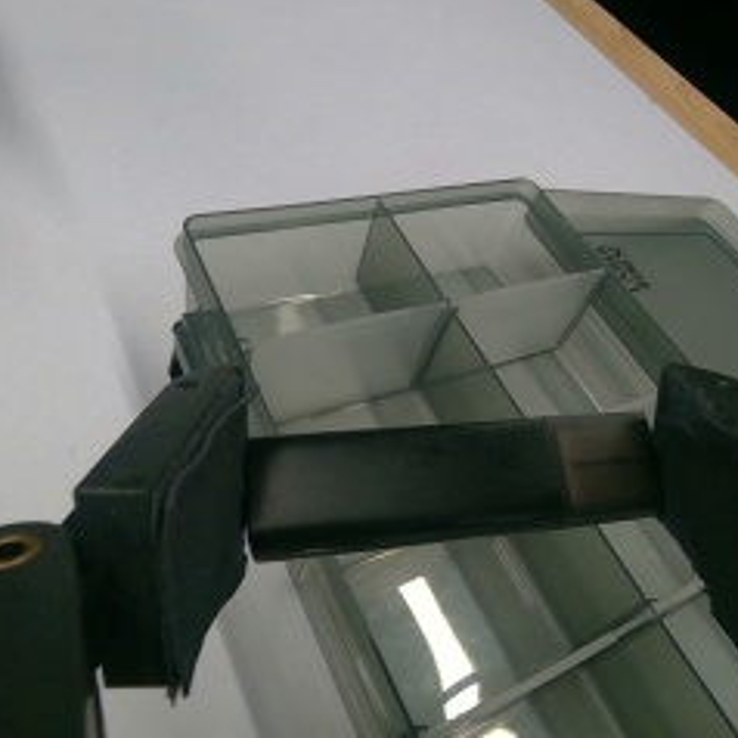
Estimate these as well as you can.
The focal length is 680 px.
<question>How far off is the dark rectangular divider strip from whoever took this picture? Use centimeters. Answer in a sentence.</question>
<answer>The distance from the camera to the dark rectangular divider strip is 8.4 cm.</answer>
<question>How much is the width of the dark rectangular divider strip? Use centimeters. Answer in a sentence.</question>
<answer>Side to side, the width of the dark rectangular divider strip is about 1.4 cm.</answer>
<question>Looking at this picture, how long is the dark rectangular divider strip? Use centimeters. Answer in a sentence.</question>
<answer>The real-world length of the dark rectangular divider strip comes to approximately 5.2 cm.</answer>
